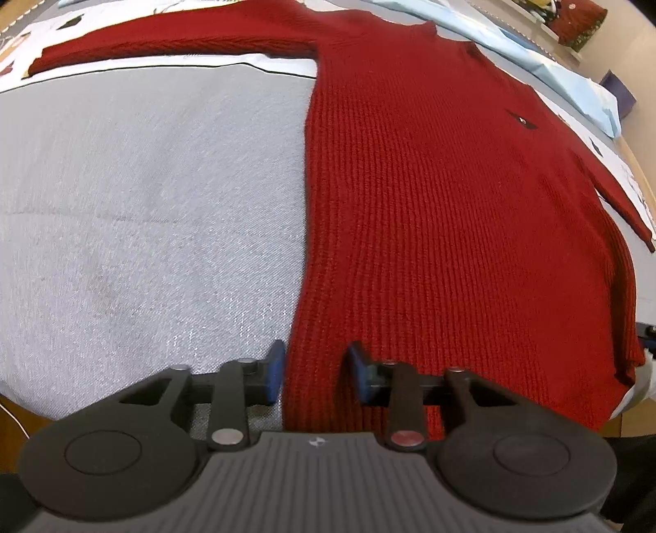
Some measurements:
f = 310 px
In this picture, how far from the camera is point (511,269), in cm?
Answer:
About 19.7 cm.
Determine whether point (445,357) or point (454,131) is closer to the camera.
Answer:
Point (445,357).
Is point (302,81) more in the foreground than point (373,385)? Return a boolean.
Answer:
False
